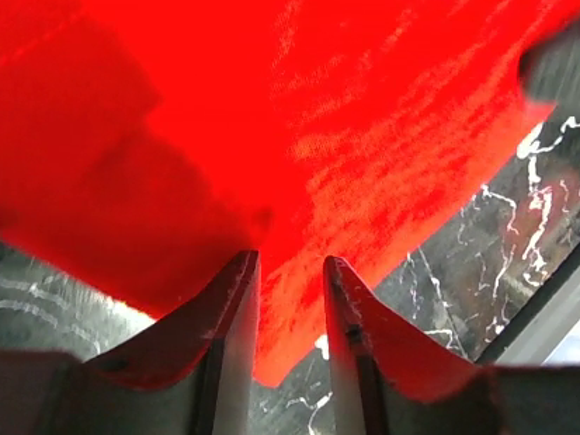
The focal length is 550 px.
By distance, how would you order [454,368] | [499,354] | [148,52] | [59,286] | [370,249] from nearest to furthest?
[454,368], [148,52], [59,286], [370,249], [499,354]

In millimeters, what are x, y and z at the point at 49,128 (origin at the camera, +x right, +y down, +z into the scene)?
(-46, -17, 105)

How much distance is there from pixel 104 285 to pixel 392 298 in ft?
0.512

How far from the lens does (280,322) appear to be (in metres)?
0.173

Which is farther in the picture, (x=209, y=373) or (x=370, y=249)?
(x=370, y=249)

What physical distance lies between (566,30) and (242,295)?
75 mm

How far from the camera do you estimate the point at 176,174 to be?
0.410 feet

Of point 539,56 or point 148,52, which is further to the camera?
point 148,52

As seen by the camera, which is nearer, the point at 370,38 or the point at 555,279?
the point at 370,38

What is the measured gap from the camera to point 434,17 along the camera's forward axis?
146 mm

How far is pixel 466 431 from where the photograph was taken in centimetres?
4.0

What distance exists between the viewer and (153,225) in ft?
0.420

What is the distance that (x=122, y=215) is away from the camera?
12.2cm

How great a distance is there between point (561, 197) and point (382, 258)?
19.7 centimetres

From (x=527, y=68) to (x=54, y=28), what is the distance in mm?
81

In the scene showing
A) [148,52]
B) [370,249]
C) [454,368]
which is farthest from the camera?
[370,249]

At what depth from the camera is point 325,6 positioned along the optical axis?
0.128m

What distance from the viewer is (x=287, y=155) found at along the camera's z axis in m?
0.139

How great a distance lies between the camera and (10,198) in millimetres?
107

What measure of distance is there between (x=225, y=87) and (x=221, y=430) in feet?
0.234

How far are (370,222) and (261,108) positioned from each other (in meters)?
0.057

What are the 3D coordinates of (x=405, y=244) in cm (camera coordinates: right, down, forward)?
(3.9, 0.9, 18.5)

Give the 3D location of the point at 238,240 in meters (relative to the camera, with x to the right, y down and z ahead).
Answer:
(-0.014, 0.006, 0.145)
